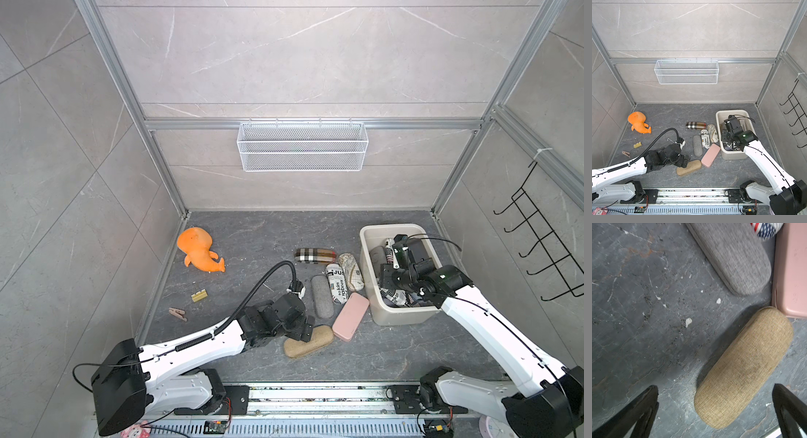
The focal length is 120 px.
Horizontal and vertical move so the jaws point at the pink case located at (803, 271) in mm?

113 to the right, 77 up

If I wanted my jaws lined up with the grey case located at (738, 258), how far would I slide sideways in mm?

27 to the right

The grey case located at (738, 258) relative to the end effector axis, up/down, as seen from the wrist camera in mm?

90 up

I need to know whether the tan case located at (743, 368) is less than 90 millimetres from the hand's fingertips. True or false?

true

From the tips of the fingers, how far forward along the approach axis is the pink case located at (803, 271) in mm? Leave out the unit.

105

